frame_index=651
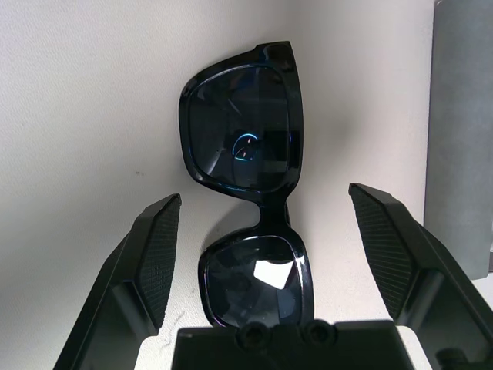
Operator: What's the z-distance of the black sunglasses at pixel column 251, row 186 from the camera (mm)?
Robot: 136 millimeters, roughly.
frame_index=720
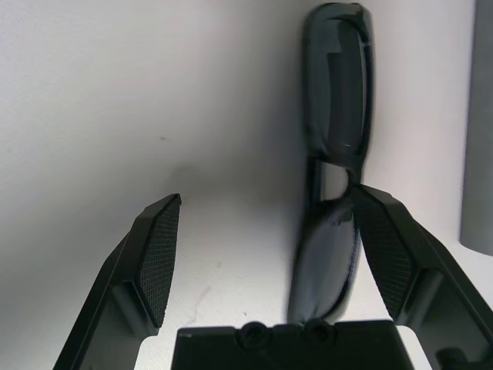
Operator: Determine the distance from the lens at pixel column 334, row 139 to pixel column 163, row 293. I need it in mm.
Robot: It comes to 105 millimeters.
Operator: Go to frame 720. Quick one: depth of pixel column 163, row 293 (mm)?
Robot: It's about 100 millimeters away.
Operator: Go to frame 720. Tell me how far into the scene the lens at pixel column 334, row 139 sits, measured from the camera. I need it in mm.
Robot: I'd estimate 149 millimeters.
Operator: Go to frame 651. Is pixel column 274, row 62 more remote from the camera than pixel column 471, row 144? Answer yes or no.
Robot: no
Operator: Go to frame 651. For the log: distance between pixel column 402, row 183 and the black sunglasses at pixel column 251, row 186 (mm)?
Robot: I'd say 103 millimeters.
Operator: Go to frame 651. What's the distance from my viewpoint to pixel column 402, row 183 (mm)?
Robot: Estimated at 182 millimeters.
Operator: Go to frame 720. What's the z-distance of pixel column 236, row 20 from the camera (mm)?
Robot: Estimated at 135 millimeters.
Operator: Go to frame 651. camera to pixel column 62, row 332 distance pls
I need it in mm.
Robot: I'd say 139 millimeters.
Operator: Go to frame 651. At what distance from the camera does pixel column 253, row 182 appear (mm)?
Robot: Its depth is about 136 millimeters.
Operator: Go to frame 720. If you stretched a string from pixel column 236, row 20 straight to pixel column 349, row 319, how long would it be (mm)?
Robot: I get 167 millimeters.
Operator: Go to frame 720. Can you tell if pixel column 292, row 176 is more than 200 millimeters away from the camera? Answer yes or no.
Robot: no
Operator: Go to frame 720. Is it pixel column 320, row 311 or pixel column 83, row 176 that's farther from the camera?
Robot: That's pixel column 320, row 311.
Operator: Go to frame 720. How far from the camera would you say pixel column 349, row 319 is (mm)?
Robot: Close to 170 millimeters.
